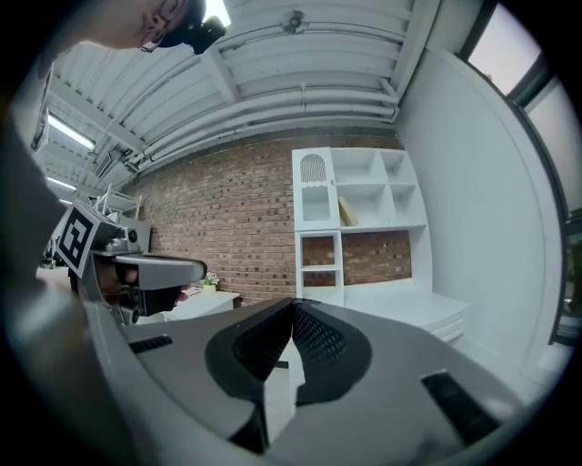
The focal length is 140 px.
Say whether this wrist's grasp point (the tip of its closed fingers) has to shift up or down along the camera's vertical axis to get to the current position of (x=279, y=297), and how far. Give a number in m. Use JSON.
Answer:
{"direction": "down", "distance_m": 0.540}

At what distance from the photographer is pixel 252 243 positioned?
1270 millimetres

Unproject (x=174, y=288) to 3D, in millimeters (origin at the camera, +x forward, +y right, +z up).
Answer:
(139, -154, -74)

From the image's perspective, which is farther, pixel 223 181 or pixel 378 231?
pixel 223 181

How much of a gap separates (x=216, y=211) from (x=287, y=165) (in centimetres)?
90.7

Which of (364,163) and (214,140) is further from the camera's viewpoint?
(214,140)

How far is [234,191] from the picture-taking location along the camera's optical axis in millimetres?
1381

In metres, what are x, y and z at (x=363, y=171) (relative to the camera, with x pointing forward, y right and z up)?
(1.147, 0.669, 0.563)

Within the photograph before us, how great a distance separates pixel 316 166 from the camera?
0.959 m

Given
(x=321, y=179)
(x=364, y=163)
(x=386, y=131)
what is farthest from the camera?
(x=386, y=131)

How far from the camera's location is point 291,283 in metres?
1.170

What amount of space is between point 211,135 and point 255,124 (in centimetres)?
58.0

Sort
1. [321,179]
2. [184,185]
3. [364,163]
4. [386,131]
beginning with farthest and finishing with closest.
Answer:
[184,185], [386,131], [364,163], [321,179]

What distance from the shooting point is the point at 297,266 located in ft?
2.887

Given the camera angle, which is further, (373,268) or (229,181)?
(229,181)

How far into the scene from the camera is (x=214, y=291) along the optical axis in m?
1.134

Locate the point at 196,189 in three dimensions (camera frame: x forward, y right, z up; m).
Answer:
(1.465, -1.180, 0.516)

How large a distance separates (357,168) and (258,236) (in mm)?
1137

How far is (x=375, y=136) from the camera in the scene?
127.9 centimetres

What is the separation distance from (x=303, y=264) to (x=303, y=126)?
1560 mm

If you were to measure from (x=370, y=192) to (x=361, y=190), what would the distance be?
107 millimetres

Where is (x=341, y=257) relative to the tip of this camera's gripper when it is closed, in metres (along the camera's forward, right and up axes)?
(0.741, 0.325, -0.113)

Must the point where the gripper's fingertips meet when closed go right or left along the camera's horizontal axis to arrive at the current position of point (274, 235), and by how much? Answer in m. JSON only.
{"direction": "left", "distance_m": 0.158}

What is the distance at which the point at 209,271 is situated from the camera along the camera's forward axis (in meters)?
1.288

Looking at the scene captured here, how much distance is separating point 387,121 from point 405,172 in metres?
0.786

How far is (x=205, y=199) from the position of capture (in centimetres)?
142.2

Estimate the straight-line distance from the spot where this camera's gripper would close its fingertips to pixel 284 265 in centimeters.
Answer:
112.5
